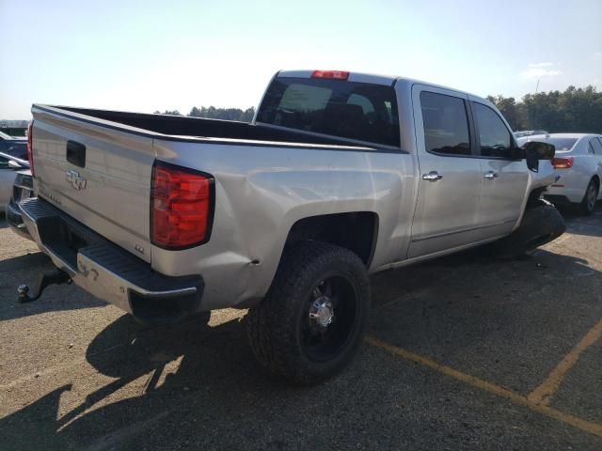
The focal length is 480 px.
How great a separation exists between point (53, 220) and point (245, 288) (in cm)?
140

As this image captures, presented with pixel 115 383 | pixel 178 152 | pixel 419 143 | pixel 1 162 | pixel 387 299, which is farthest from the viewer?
pixel 1 162

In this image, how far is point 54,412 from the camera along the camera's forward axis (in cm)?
260

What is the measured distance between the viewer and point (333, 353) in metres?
3.04

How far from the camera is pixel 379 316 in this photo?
4133mm

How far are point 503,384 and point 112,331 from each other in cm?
280

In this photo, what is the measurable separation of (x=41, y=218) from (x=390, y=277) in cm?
350

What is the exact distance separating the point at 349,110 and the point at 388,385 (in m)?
2.18

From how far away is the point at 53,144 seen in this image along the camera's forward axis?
3021 millimetres

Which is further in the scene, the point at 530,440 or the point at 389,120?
the point at 389,120

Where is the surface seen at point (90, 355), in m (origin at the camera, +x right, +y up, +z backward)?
(-1.43, -0.89, -3.24)

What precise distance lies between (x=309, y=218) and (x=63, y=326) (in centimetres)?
215

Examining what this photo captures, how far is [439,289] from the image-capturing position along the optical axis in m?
4.85

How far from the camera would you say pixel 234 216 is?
7.65 feet

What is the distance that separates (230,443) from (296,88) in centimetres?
305

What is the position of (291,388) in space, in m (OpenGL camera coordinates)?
(-0.06, -1.00, -2.91)

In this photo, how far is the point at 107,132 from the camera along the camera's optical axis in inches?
95.7

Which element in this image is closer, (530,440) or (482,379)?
(530,440)

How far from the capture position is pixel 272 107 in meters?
4.54

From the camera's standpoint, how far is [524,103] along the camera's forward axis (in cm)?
6494

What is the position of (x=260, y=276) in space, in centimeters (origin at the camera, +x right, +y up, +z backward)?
(-22, -27, -254)

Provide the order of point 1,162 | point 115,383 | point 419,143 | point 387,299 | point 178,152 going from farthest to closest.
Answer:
point 1,162
point 387,299
point 419,143
point 115,383
point 178,152

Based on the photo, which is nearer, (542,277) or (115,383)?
(115,383)
